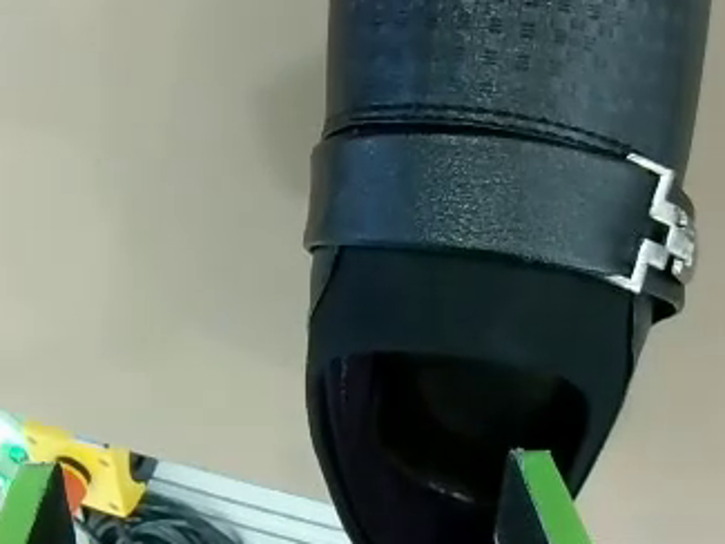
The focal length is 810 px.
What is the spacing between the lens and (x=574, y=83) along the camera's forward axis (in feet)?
0.453

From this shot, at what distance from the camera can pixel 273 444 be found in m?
0.327

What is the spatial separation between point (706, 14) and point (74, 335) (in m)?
0.263

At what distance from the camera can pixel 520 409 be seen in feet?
0.581

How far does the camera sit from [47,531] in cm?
11.9

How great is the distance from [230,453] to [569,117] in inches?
9.54

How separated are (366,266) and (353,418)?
42 millimetres

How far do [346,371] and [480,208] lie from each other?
47mm

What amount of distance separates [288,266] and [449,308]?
0.433 feet

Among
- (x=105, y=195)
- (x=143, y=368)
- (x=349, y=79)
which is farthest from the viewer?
(x=143, y=368)

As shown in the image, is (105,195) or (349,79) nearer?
(349,79)

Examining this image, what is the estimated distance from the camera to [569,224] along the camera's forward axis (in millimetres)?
140

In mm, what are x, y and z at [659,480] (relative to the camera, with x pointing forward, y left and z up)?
(289, -114, -79)

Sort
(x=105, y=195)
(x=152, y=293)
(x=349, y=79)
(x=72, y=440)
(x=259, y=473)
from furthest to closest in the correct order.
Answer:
1. (x=72, y=440)
2. (x=259, y=473)
3. (x=152, y=293)
4. (x=105, y=195)
5. (x=349, y=79)

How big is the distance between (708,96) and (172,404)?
235 mm

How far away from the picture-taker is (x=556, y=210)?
13.9cm

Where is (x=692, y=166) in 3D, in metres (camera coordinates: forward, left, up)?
(0.216, -0.094, 0.029)

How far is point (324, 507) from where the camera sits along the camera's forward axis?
1.875 ft

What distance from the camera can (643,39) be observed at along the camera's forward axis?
142 millimetres

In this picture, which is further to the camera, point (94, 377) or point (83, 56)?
point (94, 377)

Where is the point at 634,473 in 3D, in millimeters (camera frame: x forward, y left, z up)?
(290, -104, -76)

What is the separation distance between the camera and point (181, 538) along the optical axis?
0.618 metres

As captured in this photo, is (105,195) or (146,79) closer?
(146,79)
